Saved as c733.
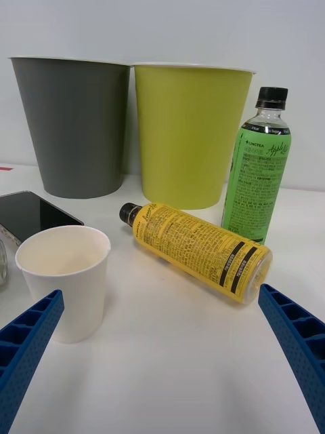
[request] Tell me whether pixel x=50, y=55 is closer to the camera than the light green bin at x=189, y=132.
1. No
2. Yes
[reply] 1
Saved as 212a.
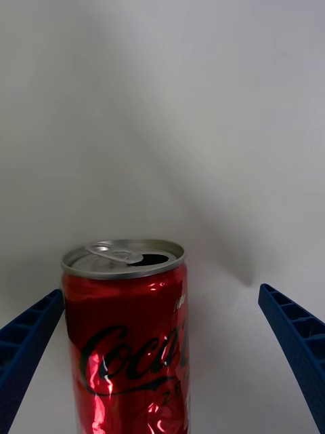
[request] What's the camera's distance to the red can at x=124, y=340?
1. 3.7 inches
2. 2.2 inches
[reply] 1
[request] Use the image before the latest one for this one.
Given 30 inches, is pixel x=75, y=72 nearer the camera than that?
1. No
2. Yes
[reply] 2
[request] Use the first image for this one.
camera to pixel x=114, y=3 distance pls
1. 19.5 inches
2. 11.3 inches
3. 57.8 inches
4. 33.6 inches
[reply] 1
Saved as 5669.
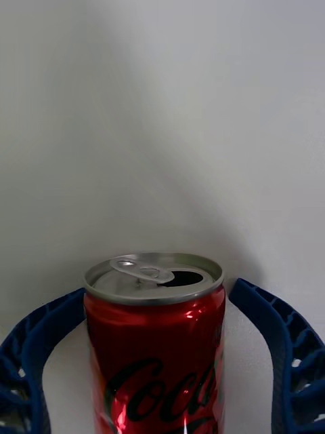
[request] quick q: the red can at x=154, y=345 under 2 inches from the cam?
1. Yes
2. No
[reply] 2
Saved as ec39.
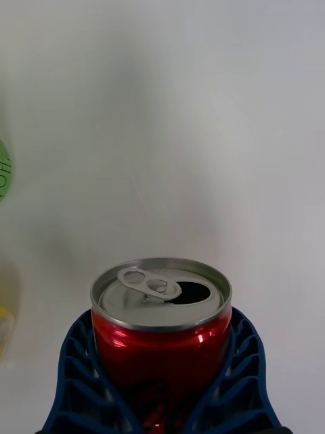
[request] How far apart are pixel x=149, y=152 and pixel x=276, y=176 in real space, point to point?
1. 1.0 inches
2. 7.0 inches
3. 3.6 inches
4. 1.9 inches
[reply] 3
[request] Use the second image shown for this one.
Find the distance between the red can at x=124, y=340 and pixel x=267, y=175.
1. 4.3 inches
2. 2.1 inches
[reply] 1
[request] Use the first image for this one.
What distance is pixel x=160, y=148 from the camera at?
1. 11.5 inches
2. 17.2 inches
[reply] 2
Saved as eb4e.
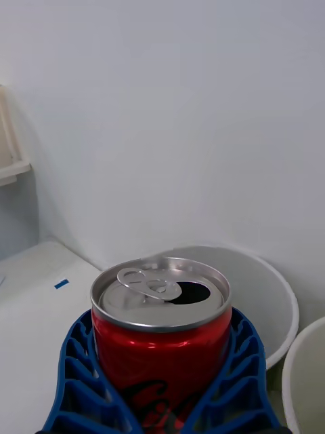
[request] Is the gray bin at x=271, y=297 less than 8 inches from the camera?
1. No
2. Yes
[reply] 1
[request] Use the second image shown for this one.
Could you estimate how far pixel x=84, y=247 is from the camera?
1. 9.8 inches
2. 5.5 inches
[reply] 2
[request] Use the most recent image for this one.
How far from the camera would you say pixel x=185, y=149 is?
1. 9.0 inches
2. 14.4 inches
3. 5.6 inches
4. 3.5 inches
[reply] 2
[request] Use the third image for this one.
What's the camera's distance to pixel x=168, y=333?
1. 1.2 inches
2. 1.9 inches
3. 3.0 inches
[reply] 3
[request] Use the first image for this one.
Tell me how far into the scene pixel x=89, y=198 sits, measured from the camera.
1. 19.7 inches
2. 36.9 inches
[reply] 1
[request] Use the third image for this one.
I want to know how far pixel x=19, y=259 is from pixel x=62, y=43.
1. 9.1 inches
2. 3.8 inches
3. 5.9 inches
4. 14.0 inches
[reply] 2
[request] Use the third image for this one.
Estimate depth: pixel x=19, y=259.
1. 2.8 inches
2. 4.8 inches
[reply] 2
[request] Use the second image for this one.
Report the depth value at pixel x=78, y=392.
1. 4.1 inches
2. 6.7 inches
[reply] 1
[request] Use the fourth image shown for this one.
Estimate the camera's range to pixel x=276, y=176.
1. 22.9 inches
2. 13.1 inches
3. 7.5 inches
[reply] 3
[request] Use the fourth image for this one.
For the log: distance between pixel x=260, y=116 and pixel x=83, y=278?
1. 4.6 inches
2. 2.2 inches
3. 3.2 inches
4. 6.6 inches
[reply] 4
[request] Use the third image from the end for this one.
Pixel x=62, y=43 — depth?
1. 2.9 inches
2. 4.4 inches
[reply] 2
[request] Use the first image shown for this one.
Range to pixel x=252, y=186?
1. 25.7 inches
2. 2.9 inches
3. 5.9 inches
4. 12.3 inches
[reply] 4
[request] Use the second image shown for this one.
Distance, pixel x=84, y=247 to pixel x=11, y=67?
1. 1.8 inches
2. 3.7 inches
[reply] 2
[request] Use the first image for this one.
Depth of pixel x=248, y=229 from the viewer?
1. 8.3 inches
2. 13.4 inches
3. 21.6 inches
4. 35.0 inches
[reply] 2
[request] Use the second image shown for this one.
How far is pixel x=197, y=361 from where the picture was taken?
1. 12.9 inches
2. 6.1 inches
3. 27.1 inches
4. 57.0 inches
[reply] 2
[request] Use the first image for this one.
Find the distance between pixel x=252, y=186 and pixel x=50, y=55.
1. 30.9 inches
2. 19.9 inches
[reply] 2
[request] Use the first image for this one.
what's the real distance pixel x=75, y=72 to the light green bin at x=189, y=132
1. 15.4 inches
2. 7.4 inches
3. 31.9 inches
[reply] 2
